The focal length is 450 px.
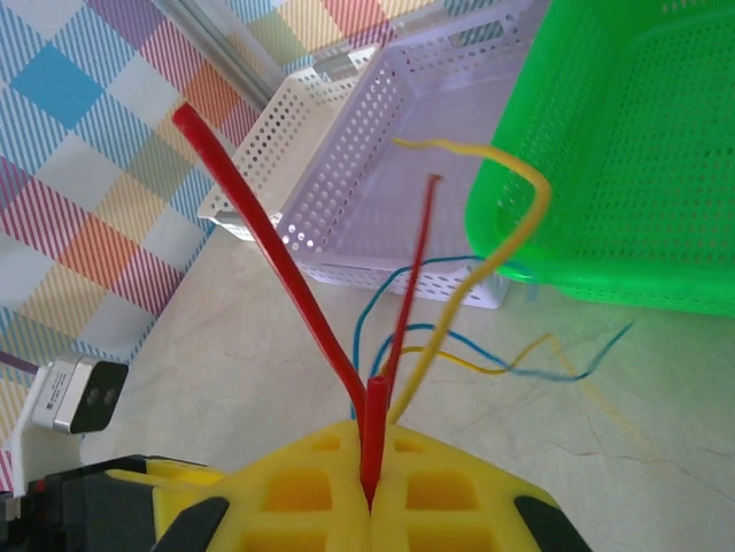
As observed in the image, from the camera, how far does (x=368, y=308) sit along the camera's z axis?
0.47 m

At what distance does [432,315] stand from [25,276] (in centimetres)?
59.3

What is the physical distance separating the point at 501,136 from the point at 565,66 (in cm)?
10.8

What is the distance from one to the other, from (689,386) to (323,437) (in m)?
0.28

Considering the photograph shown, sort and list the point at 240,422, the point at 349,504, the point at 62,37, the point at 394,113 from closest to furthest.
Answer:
the point at 349,504
the point at 240,422
the point at 394,113
the point at 62,37

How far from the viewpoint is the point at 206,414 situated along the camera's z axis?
0.53 meters

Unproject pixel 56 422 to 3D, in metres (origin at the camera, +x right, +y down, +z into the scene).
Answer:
(-0.164, 0.078, 0.241)

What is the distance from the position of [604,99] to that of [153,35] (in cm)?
70.6

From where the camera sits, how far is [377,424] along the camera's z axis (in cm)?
7.1

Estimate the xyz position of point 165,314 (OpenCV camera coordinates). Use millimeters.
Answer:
(-317, 60, 727)

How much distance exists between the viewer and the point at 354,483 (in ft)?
0.22

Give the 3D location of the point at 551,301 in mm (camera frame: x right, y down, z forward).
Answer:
(150, 19, 355)

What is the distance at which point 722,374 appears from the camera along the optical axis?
10.53 inches

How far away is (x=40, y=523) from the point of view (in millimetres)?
217

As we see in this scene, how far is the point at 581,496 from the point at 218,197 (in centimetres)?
59.4

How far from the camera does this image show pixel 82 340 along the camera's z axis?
27.51 inches

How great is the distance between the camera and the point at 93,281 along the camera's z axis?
70.6 cm

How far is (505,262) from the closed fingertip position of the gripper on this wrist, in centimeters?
21.5

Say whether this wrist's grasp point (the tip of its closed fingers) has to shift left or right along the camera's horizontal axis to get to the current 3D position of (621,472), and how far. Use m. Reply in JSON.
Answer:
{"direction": "right", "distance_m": 0.156}

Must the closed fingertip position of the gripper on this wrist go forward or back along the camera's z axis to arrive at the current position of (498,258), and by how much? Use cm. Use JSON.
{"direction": "forward", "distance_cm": 18.3}

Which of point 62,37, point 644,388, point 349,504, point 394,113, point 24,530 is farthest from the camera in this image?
point 62,37

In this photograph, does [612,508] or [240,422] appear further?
[240,422]

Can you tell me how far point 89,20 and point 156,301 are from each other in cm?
44.8

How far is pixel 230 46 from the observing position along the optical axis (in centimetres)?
81.8

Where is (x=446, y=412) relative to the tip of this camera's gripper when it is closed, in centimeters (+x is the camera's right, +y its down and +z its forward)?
(6.5, 7.2, 26.5)

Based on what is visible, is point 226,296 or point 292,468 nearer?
point 292,468

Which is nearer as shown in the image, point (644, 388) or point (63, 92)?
point (644, 388)
